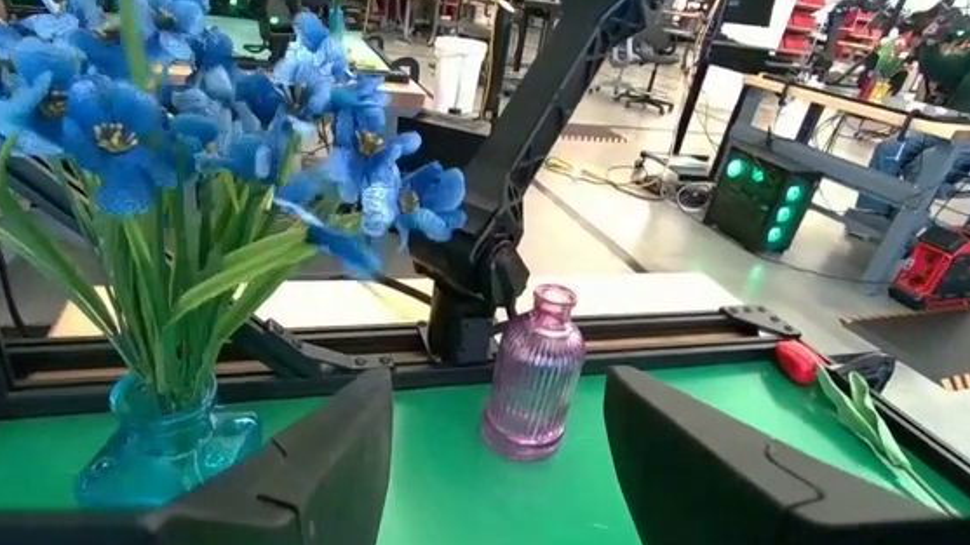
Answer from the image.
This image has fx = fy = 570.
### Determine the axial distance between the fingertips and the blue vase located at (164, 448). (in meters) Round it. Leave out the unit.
0.12

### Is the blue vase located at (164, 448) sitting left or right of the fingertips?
left

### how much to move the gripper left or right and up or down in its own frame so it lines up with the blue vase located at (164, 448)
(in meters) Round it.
0.13 to the left and 0.09 down

